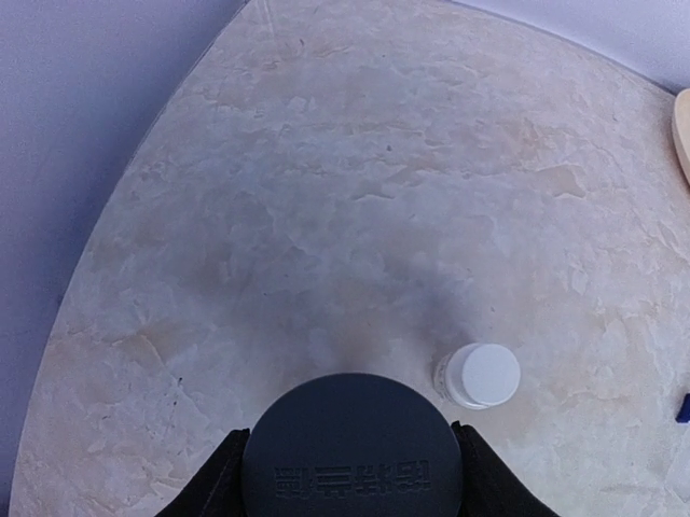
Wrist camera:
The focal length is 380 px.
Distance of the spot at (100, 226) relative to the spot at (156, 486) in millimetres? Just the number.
193
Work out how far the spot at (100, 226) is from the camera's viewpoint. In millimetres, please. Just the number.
253
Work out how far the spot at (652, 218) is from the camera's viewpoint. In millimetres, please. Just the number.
244
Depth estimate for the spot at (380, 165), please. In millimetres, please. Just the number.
261
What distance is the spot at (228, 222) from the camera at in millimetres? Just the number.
250
